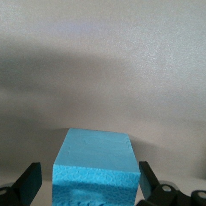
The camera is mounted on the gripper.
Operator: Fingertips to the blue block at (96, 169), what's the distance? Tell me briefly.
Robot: Looks like 59 mm.
